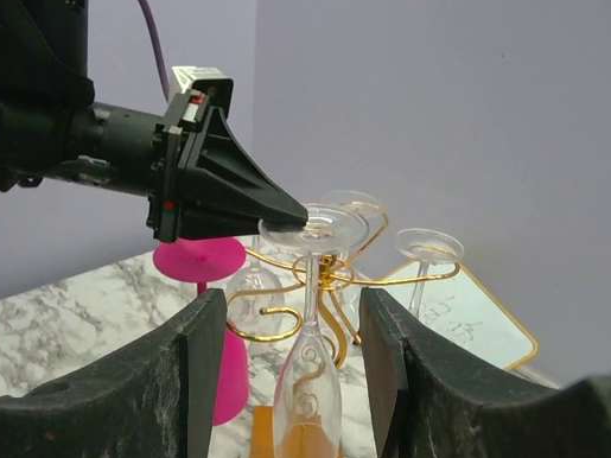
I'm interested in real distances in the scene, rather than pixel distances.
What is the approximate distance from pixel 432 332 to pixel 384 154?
847mm

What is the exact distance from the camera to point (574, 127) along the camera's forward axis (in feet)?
2.229

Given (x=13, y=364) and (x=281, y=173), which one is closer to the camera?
(x=13, y=364)

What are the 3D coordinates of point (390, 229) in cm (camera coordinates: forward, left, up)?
(96.0, -17.6, -0.1)

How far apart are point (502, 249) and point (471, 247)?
5.6 centimetres

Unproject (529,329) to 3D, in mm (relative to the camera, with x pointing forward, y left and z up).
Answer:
(808, -395, -177)

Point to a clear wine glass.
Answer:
(310, 396)

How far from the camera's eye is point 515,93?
0.725 metres

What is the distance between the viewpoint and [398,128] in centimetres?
88.6

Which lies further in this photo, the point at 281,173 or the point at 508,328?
the point at 281,173

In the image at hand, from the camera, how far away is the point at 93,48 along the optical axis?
823 millimetres

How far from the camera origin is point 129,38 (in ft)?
2.830

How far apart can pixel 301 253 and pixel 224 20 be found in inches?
33.81

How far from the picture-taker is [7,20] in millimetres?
254

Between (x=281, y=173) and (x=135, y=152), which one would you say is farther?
(x=281, y=173)

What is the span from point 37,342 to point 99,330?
0.299 ft

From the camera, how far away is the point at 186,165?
0.278 meters

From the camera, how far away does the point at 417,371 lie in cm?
8.0
